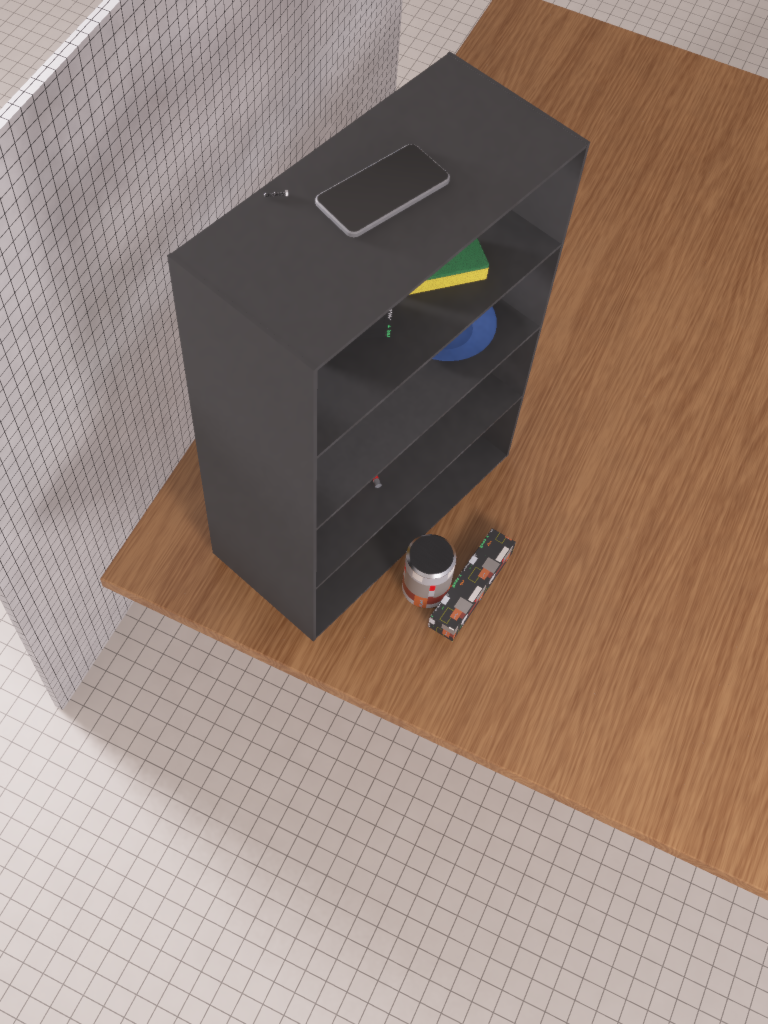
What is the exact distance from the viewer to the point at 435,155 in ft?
4.555

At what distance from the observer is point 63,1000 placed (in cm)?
231.0

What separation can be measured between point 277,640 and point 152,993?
37.05 inches

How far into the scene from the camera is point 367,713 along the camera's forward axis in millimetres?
2631

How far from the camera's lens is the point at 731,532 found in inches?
76.74

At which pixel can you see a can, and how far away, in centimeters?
(428, 570), 176.2 centimeters

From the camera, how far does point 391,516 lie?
1.731 meters

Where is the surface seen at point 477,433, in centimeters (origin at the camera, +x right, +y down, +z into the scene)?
(14.1, -11.8, 181.0)

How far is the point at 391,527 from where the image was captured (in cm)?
191.5

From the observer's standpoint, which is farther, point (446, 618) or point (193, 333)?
point (446, 618)

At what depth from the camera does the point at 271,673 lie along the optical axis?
104.96 inches

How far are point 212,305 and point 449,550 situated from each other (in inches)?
24.71

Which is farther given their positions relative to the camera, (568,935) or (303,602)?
(568,935)

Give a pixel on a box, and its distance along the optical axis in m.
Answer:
(471, 584), 1.834 m

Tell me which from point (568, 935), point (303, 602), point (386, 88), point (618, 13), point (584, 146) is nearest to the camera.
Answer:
point (584, 146)

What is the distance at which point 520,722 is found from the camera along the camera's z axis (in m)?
1.769

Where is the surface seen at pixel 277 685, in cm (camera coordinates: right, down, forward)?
(-23.5, 38.3, 265.3)

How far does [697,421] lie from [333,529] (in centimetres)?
72.0

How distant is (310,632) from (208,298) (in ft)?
2.151
